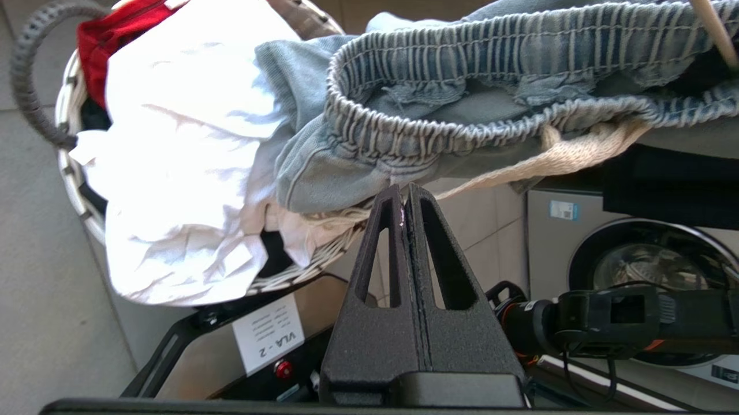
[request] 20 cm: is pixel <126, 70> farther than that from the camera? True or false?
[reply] True.
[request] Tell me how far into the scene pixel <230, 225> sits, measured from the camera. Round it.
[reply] It's roughly 40 cm from the lens.
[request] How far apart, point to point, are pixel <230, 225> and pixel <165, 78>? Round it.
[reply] Just about 15 cm.
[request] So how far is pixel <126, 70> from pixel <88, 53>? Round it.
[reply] Straight line: 4 cm.
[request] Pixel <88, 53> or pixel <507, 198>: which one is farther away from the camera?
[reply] Pixel <507, 198> sits farther back.
